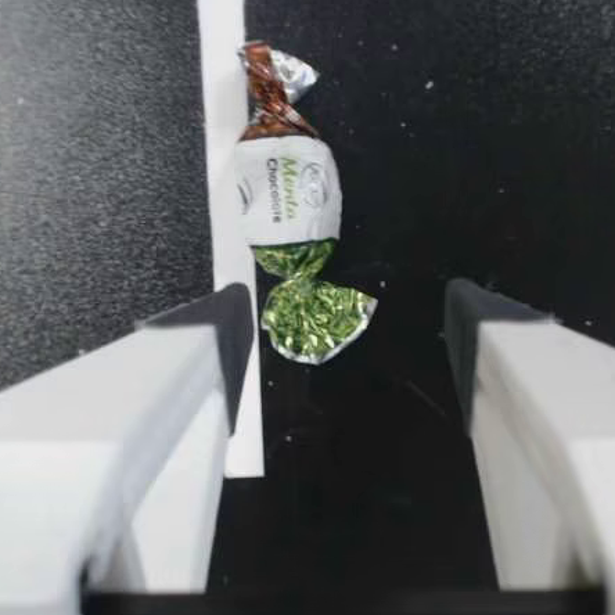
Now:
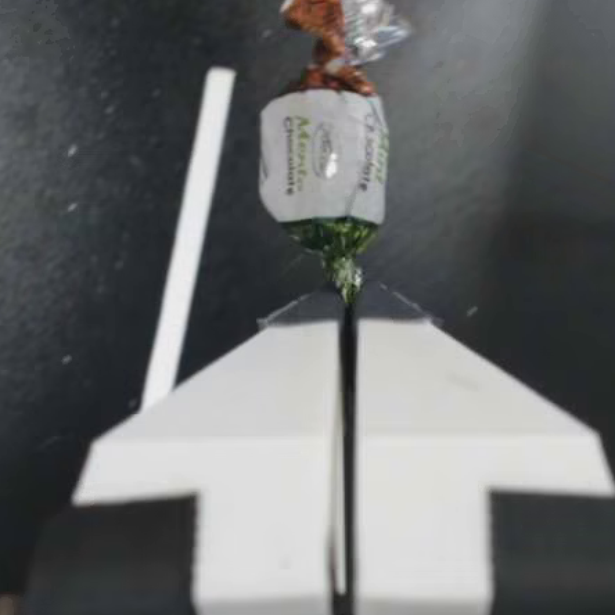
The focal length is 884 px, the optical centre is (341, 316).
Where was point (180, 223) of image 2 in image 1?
[202, 103]
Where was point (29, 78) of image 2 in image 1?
out of view
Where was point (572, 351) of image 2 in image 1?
out of view
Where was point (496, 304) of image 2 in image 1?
out of view
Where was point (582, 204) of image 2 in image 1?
out of view
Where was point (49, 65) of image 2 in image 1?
out of view
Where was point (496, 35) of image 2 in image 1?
out of view
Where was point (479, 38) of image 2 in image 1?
out of view
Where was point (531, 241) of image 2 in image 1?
out of view
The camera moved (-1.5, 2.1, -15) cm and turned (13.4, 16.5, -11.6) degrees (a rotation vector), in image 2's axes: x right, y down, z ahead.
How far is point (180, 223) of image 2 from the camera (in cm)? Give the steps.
Match in image 1: (202, 103)
Lens distortion: small
With the camera's turn undone = (202, 103) rotated by (-13.4, -16.5, 11.6) degrees = (-40, 253)
Parallax in x = -40 - 180 = -220 px
Pixels from centre = -40 - 341 = -381 px
Depth = (focal length × move right - pixels from centre × move ahead) / parallax = (884 × (-1.5) - (-381) × (-15)) / (-220) = (-1326 - 5715) / (-220) = -7041 / (-220) = 32.0 cm
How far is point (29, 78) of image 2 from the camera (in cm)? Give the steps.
Match in image 1: out of view, so can't triangulate
Estimated depth ≈ 30.6 cm
